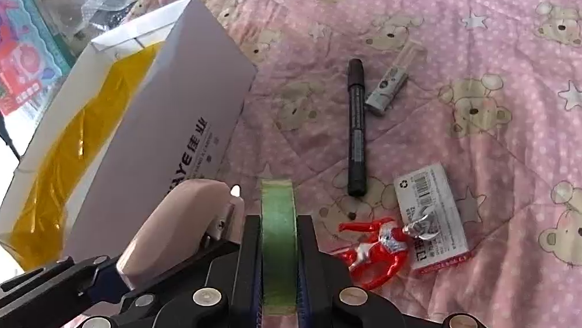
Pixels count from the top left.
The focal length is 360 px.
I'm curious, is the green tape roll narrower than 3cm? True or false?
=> true
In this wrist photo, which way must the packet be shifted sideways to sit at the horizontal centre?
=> left
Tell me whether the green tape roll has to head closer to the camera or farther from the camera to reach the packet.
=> farther
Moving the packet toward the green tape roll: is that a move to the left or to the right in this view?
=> left
